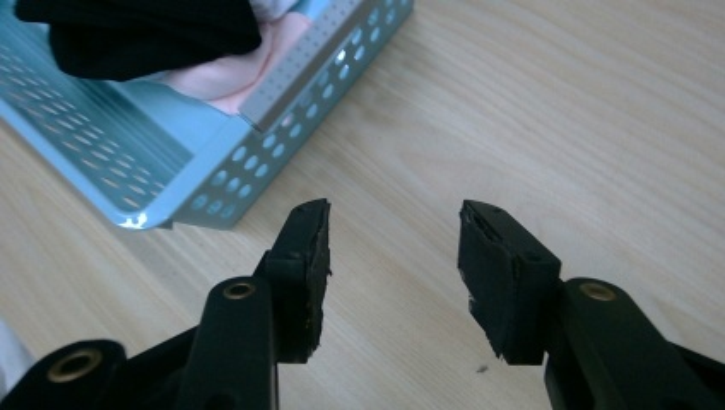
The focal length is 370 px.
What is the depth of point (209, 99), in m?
0.24
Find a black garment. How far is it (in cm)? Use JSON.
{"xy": [118, 40], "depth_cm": 23.0}
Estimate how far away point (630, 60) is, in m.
0.22
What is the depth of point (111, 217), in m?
0.15
